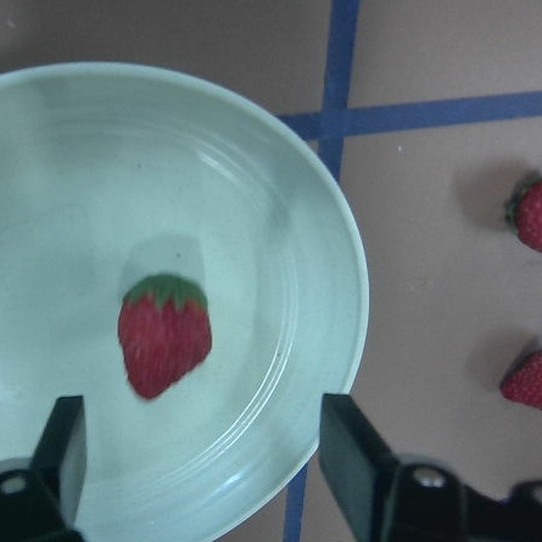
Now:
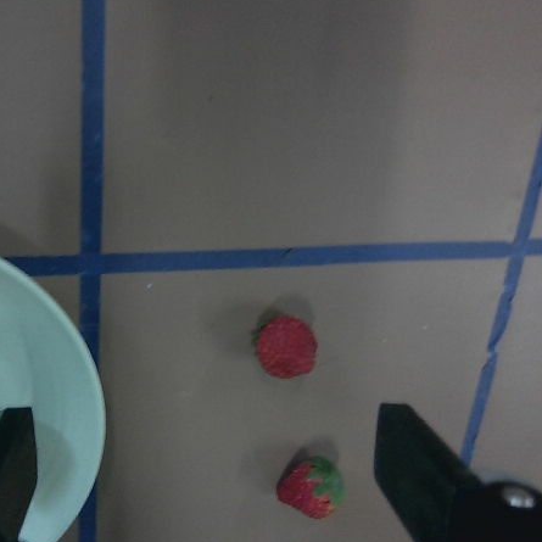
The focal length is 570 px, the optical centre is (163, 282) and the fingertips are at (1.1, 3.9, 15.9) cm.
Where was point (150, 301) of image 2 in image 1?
[400, 168]
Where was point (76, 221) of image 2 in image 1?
[320, 67]
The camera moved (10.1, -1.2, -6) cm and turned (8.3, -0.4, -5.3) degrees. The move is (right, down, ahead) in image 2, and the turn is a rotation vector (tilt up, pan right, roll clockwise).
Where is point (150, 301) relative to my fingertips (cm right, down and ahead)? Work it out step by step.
Same point in image 1: (400, 168)
Lens distortion: small
Without the rotation = (400, 168) rotated by (-8.3, 0.4, 5.3) degrees = (407, 274)
Disparity in x = 407 - 150 = 257 px
Pixels from centre = 407 - 163 = 244 px
Depth = (focal length · move right - pixels from centre · move ahead) / disparity = (570 · 10.1 - 244 · (-6)) / 257 = (5757 - (-1464)) / 257 = 7221 / 257 = 28.1 cm
Right of the camera = (x - centre x) · depth / focal length = (150 - 163) · 28.1 / 570 = -0.6 cm
Down from the camera = (y - centre y) · depth / focal length = (301 - 282) · 28.1 / 570 = 0.9 cm
Offset = (right, down, depth) - fingertips = (-0.6, 0.9, 28.1) - (1.1, 3.9, 15.9) = (-1.7, -3.0, 12.2) cm
Would closing now pinch that exact spot? no
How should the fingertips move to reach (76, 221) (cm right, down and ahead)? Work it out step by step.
Same point in image 1: (320, 67)
Lens distortion: small
Without the rotation = (320, 67) rotated by (-8.3, 0.4, 5.3) degrees = (333, 171)
Disparity in x = 333 - 76 = 257 px
Pixels from centre = 333 - 163 = 170 px
Depth = (focal length · move right - pixels from centre · move ahead) / disparity = (570 · 10.1 - 170 · (-6)) / 257 = (5757 - (-1020)) / 257 = 6777 / 257 = 26.4 cm
Right of the camera = (x - centre x) · depth / focal length = (76 - 163) · 26.4 / 570 = -4.0 cm
Down from the camera = (y - centre y) · depth / focal length = (221 - 282) · 26.4 / 570 = -2.8 cm
Offset = (right, down, depth) - fingertips = (-4.0, -2.8, 26.4) - (1.1, 3.9, 15.9) = (-5.1, -6.7, 10.5) cm
Would closing now pinch that exact spot? no
